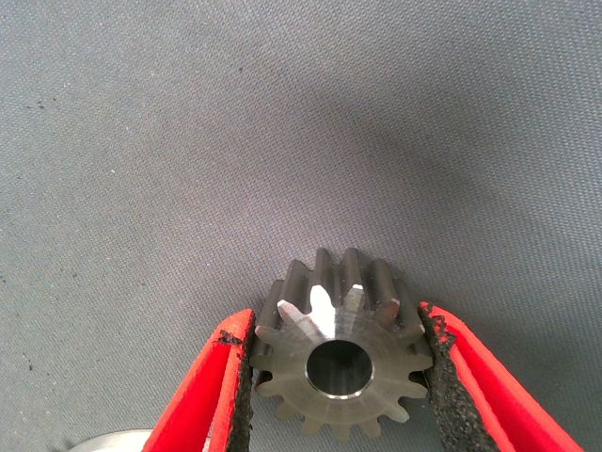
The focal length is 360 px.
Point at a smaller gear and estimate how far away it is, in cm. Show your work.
Location: (340, 363)
Opposite edges: (256, 328), (431, 359)
Span in the image = sqrt((431 - 256)^2 + (359 - 328)^2) = 178 px
Real span ≈ 3.9 cm
Depth = focal length * real span / span in the image = 360 * 3.9 / 178 = 7.9 cm
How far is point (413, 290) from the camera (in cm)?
10.0
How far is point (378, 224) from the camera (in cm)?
9.6
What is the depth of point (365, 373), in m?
0.082
